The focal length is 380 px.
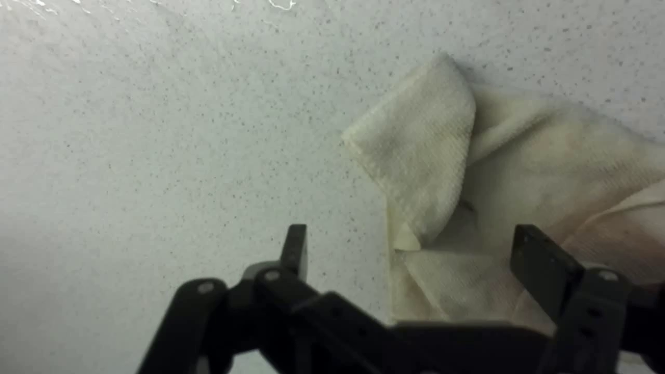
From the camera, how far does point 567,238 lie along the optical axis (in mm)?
212

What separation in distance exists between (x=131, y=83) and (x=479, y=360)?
0.321m

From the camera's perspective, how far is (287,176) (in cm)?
28.2

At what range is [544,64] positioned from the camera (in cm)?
20.7

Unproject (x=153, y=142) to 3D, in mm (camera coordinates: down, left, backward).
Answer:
(-38, 150, -316)

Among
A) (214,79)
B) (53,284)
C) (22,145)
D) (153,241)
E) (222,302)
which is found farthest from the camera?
(53,284)

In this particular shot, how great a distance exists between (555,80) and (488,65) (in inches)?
1.40

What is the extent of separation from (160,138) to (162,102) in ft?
0.097

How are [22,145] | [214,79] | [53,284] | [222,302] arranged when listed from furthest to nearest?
[53,284] → [22,145] → [214,79] → [222,302]

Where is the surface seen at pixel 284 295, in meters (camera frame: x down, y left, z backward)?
(0.030, 0.014, -0.106)

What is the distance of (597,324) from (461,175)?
0.372 feet

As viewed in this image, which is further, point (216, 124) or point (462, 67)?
point (216, 124)

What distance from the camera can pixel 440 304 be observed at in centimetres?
24.9

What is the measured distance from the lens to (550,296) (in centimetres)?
13.1

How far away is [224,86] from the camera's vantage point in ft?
0.915

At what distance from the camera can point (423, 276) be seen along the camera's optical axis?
0.251 m

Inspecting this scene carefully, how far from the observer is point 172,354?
0.085 meters

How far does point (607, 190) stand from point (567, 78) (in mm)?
63

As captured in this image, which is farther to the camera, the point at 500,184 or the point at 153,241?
the point at 153,241

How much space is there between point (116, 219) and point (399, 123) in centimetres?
29.6

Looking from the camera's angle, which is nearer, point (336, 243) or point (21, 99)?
point (336, 243)

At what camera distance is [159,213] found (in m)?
0.336

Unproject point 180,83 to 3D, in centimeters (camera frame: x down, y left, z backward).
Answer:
(-8.0, 11.8, -29.2)
